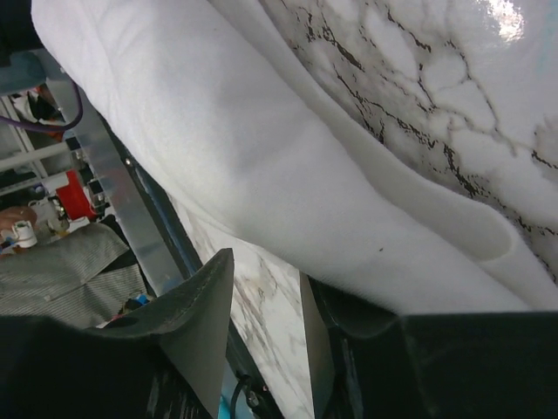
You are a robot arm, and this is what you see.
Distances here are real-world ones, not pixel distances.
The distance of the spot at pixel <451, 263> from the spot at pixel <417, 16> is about six centimetres.
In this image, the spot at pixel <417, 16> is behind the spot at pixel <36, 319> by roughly five centimetres.
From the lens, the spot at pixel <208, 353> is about ten centimetres away.
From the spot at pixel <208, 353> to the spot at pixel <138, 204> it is forty-eight centimetres.
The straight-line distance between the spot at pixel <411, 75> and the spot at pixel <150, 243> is fifty-seven centimetres.
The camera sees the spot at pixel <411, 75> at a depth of ten centimetres.
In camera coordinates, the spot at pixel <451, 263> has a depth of eight centimetres.
